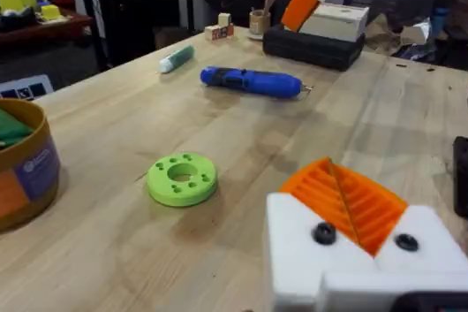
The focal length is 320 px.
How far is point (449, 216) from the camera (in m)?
0.403
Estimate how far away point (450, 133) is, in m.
0.566
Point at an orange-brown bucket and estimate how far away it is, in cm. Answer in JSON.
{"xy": [16, 171], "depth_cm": 31.9}
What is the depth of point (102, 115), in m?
0.557
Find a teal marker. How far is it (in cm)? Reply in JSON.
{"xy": [178, 58], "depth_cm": 74.5}
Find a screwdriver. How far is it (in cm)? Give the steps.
Position in the image: (276, 85)
Endpoints: (200, 75), (311, 89)
Apparent size = √((311 - 200)² + (89 - 75)²) = 112 px
Physical size ≈ 23.4 cm
Distance = focal length × physical size / apparent size = 320 × 23.4 / 112 = 66.9 cm
